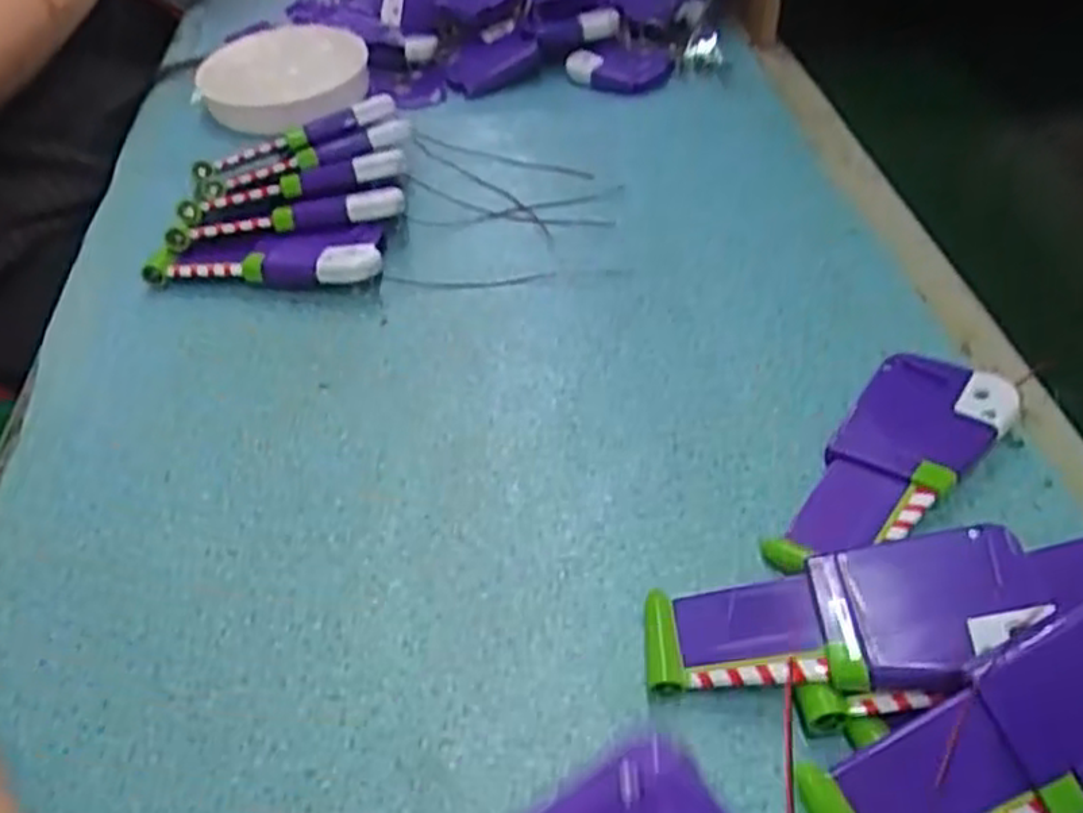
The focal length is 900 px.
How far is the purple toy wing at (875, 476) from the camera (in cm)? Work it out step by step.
Edges: (972, 368), (775, 570)
True span ~ 10.6 cm
Span in pixels = sqrt((972 - 775)**2 + (570 - 368)**2) = 282 px
Distance from the camera = focal length * true span / span in pixels = 900 * 10.6 / 282 = 33.8 cm
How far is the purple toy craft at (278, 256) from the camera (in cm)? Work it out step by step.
Edges: (141, 273), (382, 253)
True span ~ 12.0 cm
Span in pixels = sqrt((382 - 141)**2 + (273 - 253)**2) = 242 px
Distance from the camera = focal length * true span / span in pixels = 900 * 12.0 / 242 = 44.6 cm
